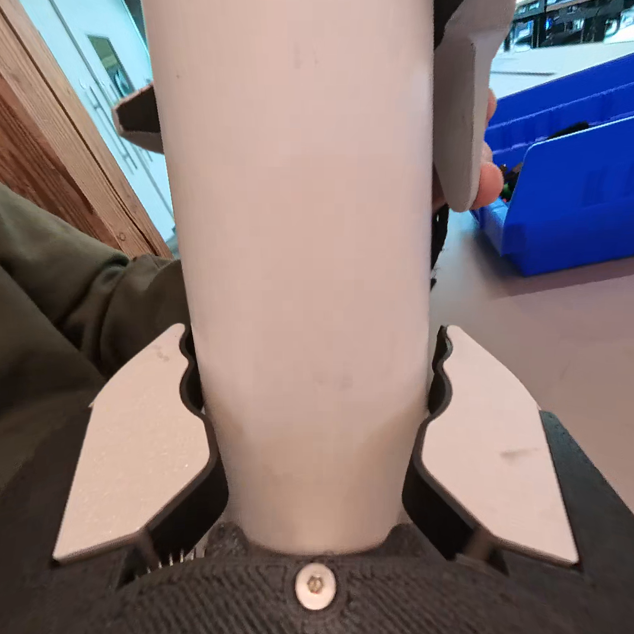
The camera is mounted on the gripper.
range the desk at <575, 355> to point <316, 3> (inches): 9.0
the desk at <575, 355> distance from lens (inches): 8.4
depth reading for point <513, 116> (inches): 15.8
point <512, 498> depth from viewpoint (inches): 2.5
point <329, 211> z-depth (inches): 3.1
distance camera to point <403, 62> (inches): 3.1
point <173, 72> depth estimate (inches): 3.1
